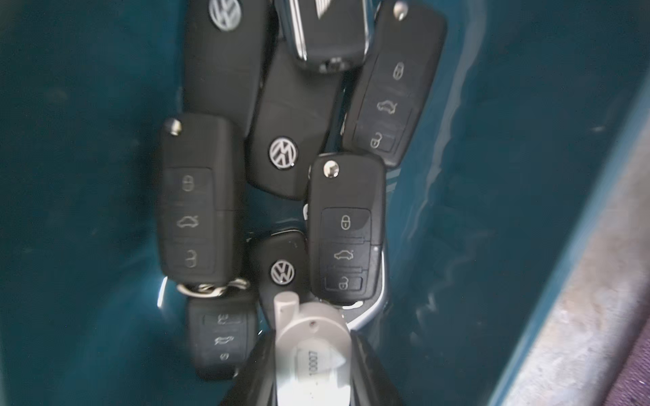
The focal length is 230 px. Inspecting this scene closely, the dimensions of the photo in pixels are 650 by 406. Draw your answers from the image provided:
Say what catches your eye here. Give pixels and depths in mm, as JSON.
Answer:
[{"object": "car key", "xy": [282, 272], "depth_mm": 106}]

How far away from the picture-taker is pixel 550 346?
0.496 feet

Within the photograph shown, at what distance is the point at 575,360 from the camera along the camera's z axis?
15.6cm

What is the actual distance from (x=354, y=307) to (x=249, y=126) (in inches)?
3.53

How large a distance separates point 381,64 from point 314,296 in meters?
0.10

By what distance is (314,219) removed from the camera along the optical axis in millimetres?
94

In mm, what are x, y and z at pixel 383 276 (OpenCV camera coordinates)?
(33, 30, 112)

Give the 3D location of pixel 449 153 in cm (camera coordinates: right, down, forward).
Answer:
(6.8, -2.8, 11.5)

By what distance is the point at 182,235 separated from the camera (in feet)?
0.28

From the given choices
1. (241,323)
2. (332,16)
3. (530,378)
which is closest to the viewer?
(332,16)

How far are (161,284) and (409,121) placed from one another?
142 mm

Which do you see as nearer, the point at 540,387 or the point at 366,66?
the point at 366,66

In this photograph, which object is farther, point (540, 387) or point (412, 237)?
point (540, 387)

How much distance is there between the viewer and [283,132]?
0.09m

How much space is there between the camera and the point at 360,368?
7.2cm

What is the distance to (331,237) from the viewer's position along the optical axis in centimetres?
9.5

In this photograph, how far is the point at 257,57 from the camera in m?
0.09

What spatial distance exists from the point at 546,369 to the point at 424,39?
0.21m
